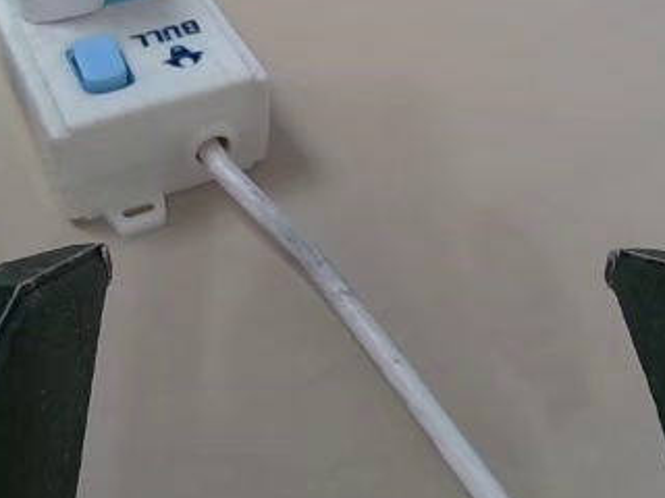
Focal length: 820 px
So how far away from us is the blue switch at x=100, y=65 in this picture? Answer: ~18.8 cm
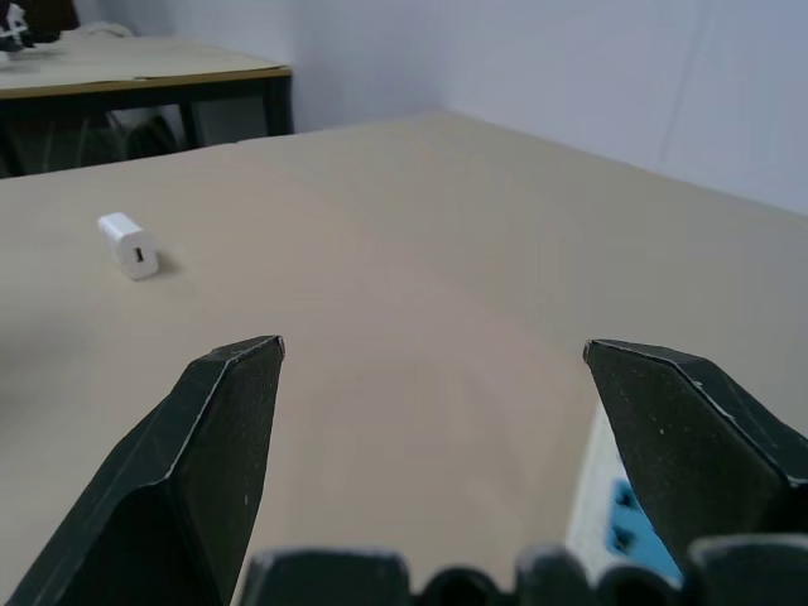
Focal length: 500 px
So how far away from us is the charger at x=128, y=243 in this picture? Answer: ~36.0 cm
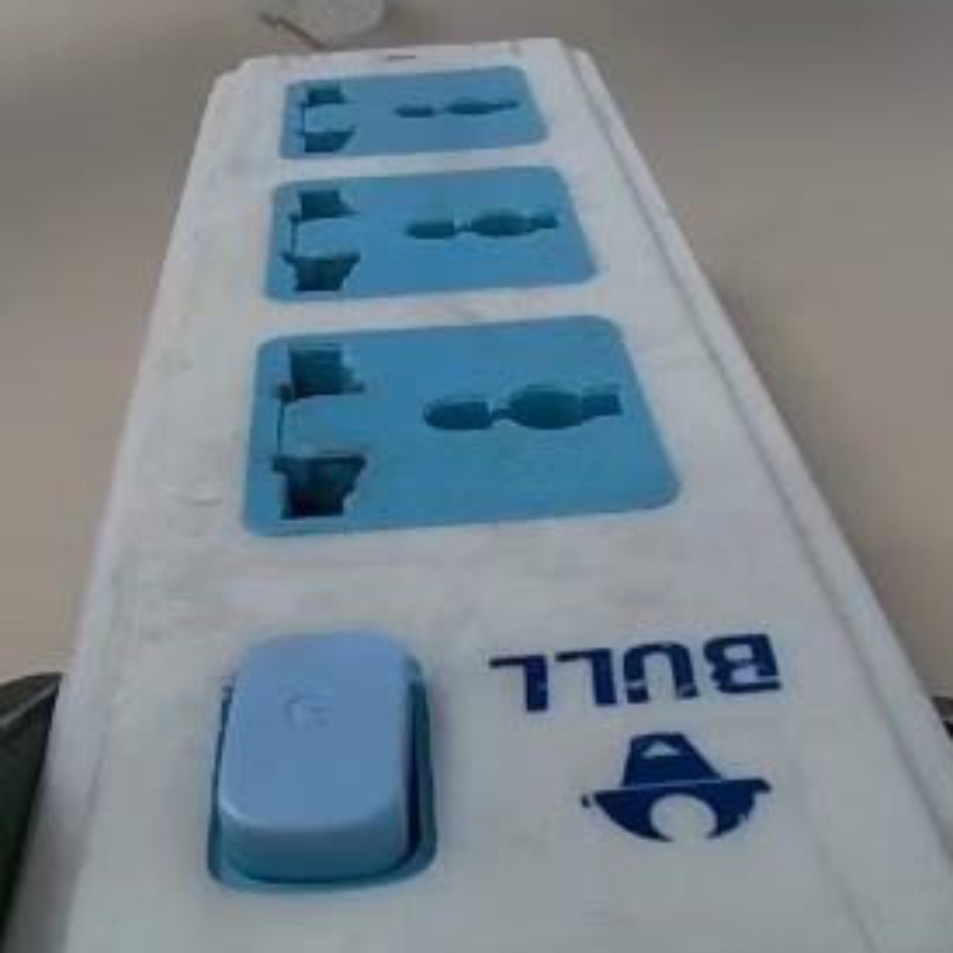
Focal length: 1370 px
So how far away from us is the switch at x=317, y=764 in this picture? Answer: ~7.4 cm
